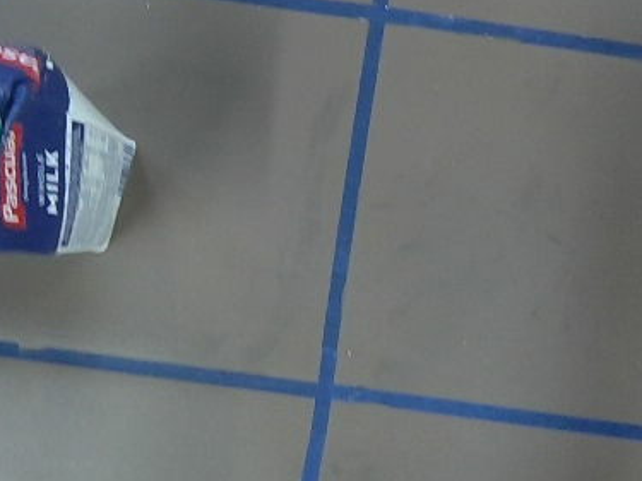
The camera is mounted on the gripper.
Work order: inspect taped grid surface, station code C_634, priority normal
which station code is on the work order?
The station code is C_634.
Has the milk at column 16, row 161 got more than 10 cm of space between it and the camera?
yes
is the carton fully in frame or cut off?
cut off at the left edge
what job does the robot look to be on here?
probably handling a carton over a taped grid
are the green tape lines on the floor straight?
The tape lines are blue, not green, and they run roughly straight.
